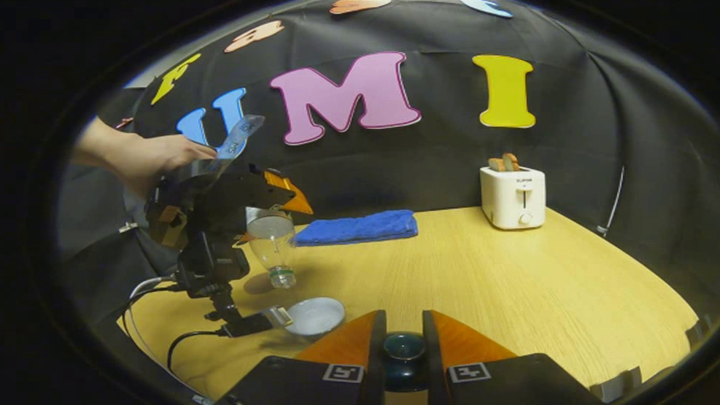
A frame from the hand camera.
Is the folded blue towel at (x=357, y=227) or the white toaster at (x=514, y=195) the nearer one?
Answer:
The white toaster
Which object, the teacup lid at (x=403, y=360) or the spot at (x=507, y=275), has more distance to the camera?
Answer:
The spot at (x=507, y=275)
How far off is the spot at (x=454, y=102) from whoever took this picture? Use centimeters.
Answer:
About 57.6 centimeters
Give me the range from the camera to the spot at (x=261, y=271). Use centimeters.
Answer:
About 56.9 centimeters
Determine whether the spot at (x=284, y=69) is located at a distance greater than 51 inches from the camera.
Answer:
No
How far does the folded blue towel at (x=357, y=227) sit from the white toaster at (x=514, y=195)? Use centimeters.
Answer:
About 44.6 centimeters
